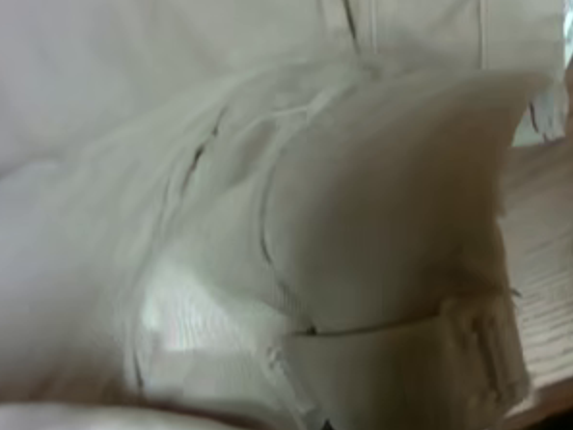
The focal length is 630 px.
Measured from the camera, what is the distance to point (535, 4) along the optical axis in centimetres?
27.2

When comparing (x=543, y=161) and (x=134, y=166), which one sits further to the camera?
(x=134, y=166)

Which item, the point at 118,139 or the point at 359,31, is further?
the point at 118,139

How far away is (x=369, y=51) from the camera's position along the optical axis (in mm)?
294

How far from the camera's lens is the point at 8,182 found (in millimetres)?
357

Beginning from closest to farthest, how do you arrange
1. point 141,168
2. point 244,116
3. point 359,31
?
point 359,31 < point 244,116 < point 141,168

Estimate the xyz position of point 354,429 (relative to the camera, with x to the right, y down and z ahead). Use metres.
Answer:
(0.009, 0.027, 0.079)

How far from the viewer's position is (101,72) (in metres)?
0.33

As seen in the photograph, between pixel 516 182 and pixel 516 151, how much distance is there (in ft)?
0.05

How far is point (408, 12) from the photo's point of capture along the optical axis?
28.3 centimetres

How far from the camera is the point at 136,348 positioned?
0.36m

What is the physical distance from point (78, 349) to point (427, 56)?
245 mm

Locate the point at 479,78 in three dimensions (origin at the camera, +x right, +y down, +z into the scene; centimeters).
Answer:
(9.2, -6.6, 28.8)

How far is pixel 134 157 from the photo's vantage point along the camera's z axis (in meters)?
0.34

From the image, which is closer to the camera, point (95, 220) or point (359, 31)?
point (359, 31)

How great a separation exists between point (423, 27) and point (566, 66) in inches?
2.87

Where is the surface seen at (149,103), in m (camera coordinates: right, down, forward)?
(-0.067, -0.057, 0.330)

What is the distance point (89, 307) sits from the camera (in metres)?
0.36

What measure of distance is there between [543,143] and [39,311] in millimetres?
284

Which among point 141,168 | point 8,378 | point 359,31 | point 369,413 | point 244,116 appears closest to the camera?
point 369,413

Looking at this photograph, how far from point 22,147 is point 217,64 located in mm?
116

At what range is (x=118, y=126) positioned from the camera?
0.34m

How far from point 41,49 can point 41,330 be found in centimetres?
15.1
